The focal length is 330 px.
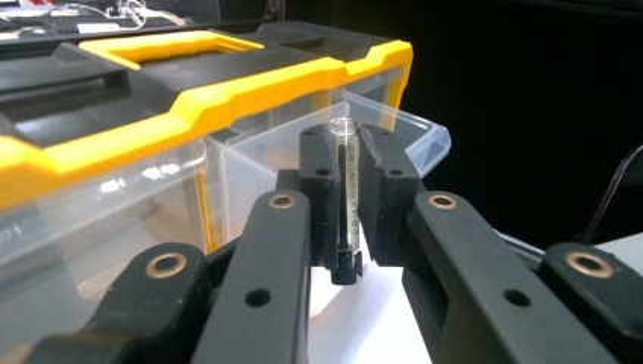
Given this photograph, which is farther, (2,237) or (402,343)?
(402,343)

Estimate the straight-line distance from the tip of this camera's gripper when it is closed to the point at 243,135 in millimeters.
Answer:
96

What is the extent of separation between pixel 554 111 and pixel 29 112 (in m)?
0.981

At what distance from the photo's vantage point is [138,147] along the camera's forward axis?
135mm

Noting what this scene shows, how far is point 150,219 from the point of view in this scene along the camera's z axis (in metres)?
0.164

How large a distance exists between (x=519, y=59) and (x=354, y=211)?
0.903 metres

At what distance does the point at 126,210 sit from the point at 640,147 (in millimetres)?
1085

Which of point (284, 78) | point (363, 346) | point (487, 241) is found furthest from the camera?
point (363, 346)

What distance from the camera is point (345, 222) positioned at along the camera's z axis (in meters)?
0.097

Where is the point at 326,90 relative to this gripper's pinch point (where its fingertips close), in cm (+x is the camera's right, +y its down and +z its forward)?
(-0.1, -6.2, 12.9)

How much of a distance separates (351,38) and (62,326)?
0.308 m

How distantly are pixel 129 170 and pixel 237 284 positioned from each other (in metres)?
0.107

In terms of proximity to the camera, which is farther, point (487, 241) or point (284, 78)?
point (284, 78)

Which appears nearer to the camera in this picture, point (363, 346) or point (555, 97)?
point (363, 346)

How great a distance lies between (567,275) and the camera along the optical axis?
2.36 inches

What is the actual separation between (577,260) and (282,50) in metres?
0.238

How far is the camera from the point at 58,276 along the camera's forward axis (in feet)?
0.462

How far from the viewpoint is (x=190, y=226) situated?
0.185 m

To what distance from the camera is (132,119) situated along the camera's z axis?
158mm

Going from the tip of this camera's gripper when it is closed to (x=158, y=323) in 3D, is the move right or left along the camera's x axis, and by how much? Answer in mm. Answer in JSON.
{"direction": "left", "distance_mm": 30}

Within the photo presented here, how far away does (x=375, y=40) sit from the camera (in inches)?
12.92

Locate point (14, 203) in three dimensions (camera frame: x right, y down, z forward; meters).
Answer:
(-0.102, 0.007, 0.108)

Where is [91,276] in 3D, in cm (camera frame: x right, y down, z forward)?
(-10.7, 4.4, 15.2)

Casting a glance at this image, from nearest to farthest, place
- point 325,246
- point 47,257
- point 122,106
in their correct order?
point 325,246 → point 47,257 → point 122,106

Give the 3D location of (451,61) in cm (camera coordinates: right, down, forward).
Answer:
(34.7, -32.4, 87.8)

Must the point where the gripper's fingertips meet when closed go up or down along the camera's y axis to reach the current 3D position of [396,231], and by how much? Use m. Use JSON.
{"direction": "down", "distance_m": 0.018}

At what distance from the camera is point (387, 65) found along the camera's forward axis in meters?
0.297
